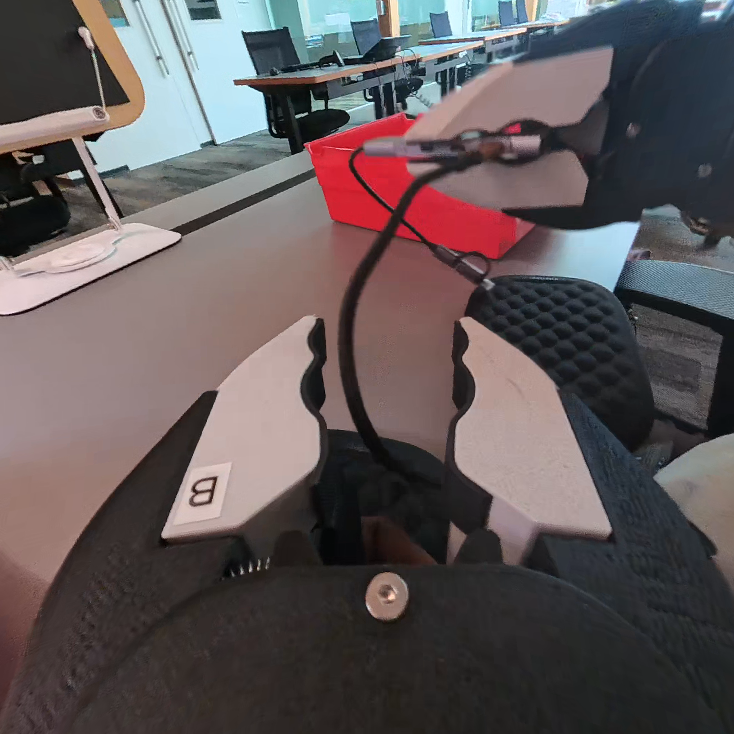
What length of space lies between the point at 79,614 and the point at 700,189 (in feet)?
0.846

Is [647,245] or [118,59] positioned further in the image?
[647,245]

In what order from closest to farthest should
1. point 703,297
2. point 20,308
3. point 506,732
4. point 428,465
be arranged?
point 506,732 → point 428,465 → point 703,297 → point 20,308

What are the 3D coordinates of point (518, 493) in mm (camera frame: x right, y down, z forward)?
(30, 24, 70)

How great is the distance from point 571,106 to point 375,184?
0.977ft

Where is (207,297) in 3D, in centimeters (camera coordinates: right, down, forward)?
(-17.3, -7.8, 40.9)

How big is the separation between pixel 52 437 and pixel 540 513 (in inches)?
13.41

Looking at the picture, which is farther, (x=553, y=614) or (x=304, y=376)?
(x=304, y=376)

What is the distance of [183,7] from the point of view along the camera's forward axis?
388.0 cm

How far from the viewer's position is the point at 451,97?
0.528ft

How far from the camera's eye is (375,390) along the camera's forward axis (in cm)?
27.2

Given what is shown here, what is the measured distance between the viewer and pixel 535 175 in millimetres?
170

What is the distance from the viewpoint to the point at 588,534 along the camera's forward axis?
0.061 metres

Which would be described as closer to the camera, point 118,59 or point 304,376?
point 304,376

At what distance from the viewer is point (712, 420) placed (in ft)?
1.416

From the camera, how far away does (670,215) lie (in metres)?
1.847

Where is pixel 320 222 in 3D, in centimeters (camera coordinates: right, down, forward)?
(-6.5, -21.4, 52.8)

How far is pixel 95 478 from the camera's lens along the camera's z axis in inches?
9.93

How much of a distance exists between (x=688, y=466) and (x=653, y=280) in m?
0.250

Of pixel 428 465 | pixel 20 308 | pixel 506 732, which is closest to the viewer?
pixel 506 732

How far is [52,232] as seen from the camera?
1.657m

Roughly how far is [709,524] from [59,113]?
26.74 inches

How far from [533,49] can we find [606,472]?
172 mm
